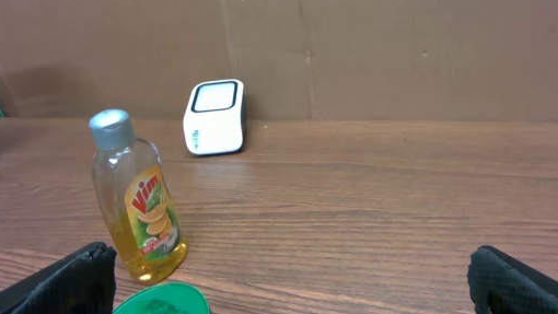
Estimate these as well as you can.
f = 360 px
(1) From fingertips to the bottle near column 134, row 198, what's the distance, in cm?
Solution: Around 25.3 cm to the bottle near column 134, row 198.
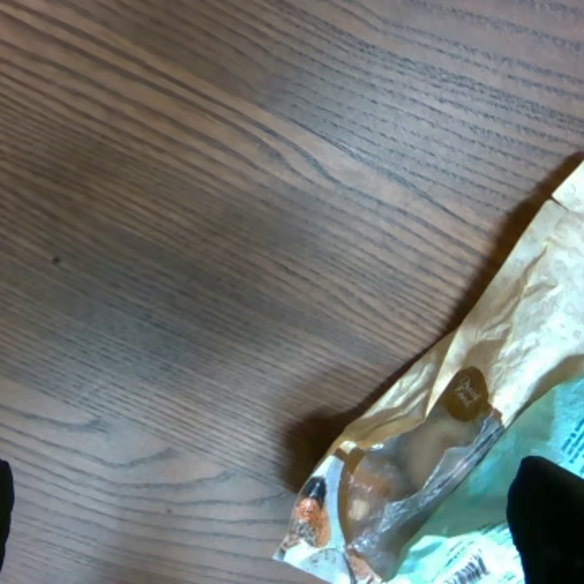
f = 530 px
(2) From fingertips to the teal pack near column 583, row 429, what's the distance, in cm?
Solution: Around 16.4 cm to the teal pack near column 583, row 429.
